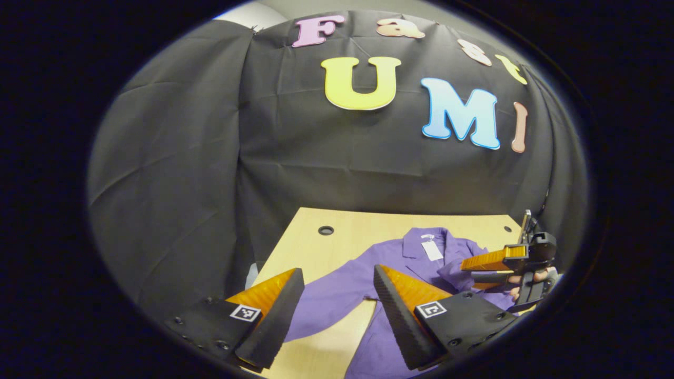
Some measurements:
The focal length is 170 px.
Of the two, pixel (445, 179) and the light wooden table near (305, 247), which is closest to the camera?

The light wooden table near (305, 247).

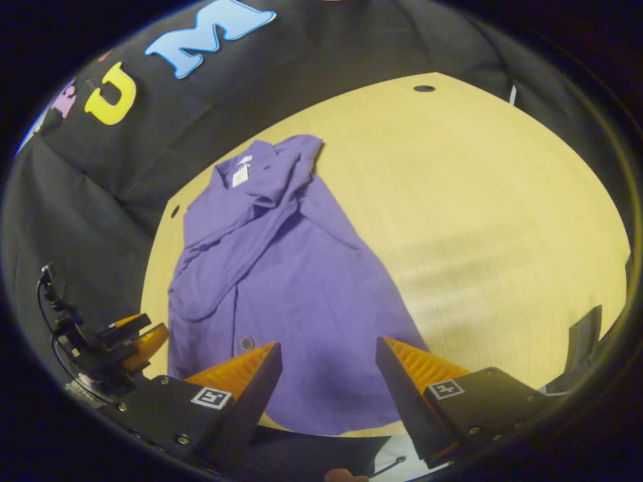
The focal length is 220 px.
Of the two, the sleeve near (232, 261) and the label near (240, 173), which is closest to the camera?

The sleeve.

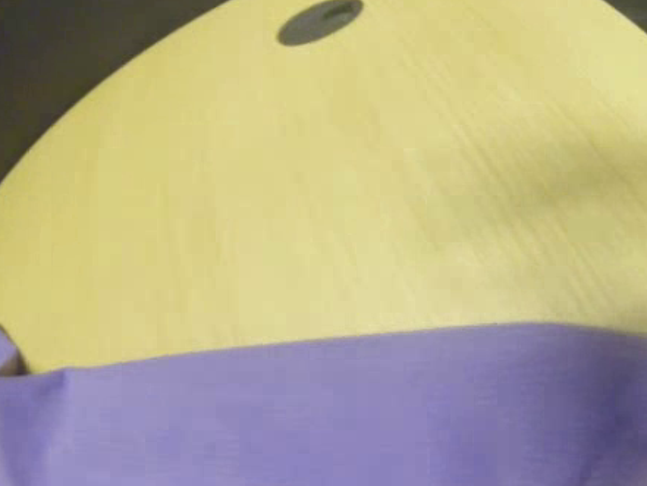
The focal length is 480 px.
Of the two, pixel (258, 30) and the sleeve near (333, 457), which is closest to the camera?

The sleeve near (333, 457).

